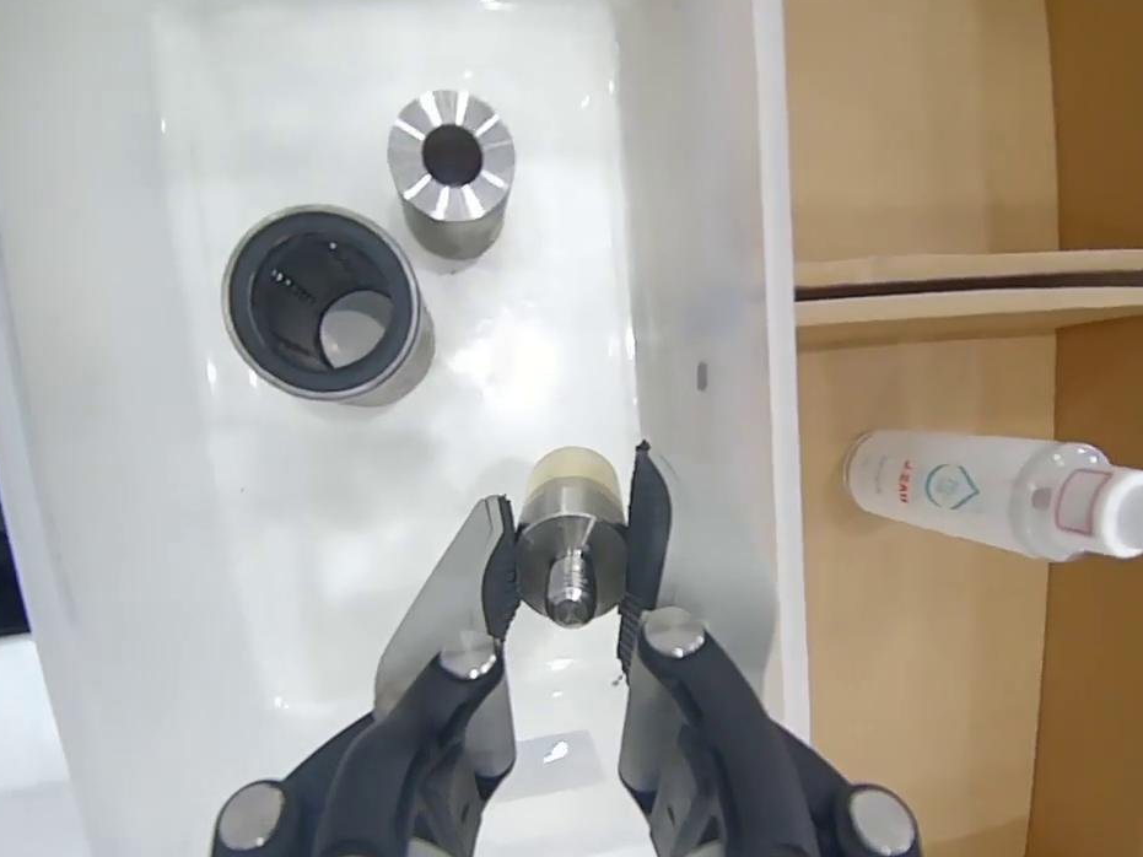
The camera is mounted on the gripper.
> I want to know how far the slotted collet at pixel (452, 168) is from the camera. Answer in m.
0.176 m
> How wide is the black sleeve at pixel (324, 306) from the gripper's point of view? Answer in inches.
2.1 in
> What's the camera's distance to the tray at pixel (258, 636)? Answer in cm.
23.3 cm
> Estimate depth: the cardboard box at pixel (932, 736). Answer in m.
0.304 m
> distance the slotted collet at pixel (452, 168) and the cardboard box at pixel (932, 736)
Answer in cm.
34.2 cm
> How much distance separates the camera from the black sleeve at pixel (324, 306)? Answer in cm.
21.2 cm
